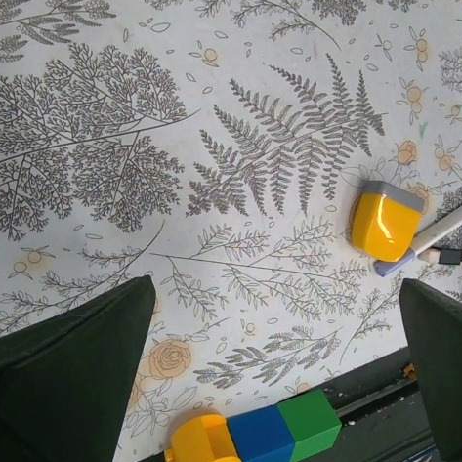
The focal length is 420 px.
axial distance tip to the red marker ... not in view
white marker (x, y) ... (451, 225)
